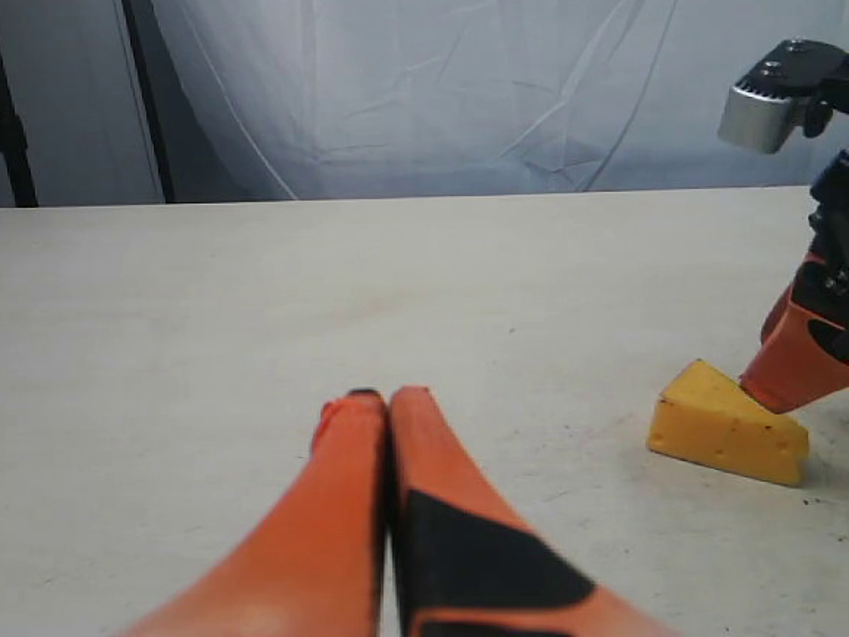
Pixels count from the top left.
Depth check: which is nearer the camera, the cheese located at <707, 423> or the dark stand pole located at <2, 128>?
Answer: The cheese sits closer.
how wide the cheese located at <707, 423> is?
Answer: 0.040 m or so.
